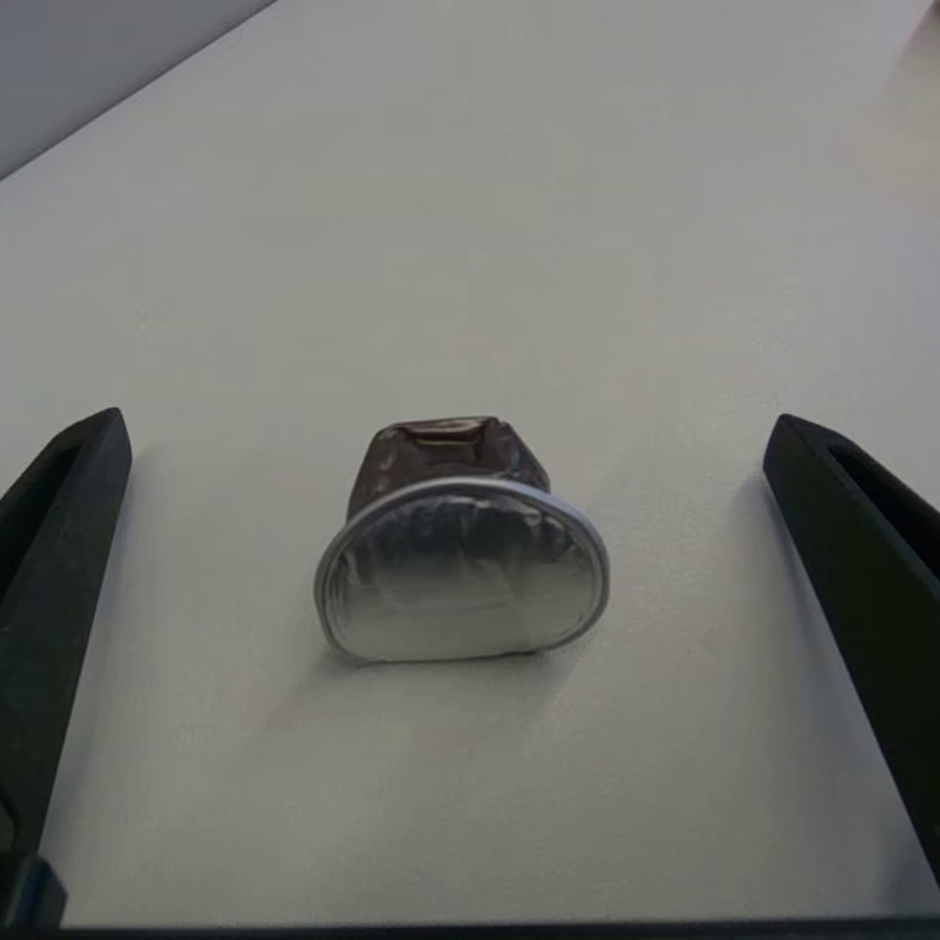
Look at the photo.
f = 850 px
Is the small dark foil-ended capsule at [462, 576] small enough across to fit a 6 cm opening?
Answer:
yes
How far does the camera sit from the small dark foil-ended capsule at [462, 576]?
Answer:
10.2 cm
